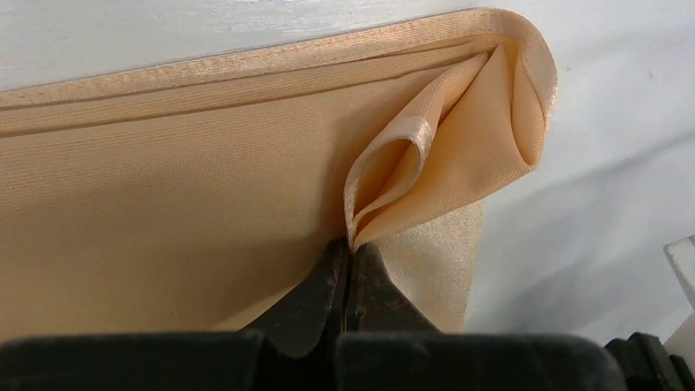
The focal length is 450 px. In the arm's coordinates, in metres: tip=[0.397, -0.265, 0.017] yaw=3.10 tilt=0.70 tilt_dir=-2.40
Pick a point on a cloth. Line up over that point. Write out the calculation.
Cloth: pixel (175, 193)
Going straight down, the gripper lands at: (344, 241)
Offset right in the picture ≈ -0.049 m
Offset up in the picture ≈ 0.030 m
Picture right, in the arm's axes = (cos(yaw), sin(yaw)) = (cos(3.10), sin(3.10)) = (-0.999, 0.042)
Picture up, in the arm's axes = (-sin(yaw), cos(yaw)) = (-0.042, -0.999)
Move = offset right × picture right + offset up × picture up = -0.049 × (-0.999, 0.042) + 0.030 × (-0.042, -0.999) = (0.048, -0.032) m
New position = tip + move = (0.397, -0.265) + (0.048, -0.032) = (0.445, -0.297) m
Length of the move = √(0.048² + (-0.032)²) = 0.058 m
Lined up before moving (within 0.02 m)? 0.058 ≥ 0.02, so no
